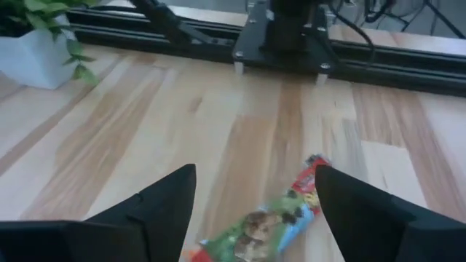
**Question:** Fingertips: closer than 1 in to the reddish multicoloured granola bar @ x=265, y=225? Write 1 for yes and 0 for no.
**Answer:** 0

